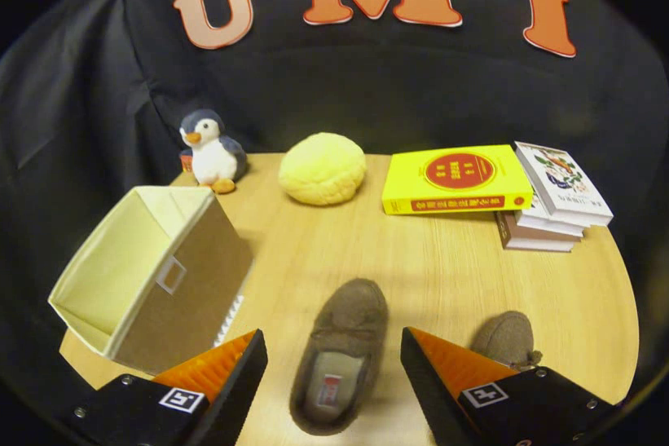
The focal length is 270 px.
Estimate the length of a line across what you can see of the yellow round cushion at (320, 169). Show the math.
True size ≈ 15.8 cm
Opposite edges: (281, 159), (363, 180)
Size in the image = sqrt((363 - 281)^2 + (180 - 159)^2) = 85 px
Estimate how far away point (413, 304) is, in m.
0.349
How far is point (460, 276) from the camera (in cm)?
36.7
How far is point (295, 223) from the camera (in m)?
0.495
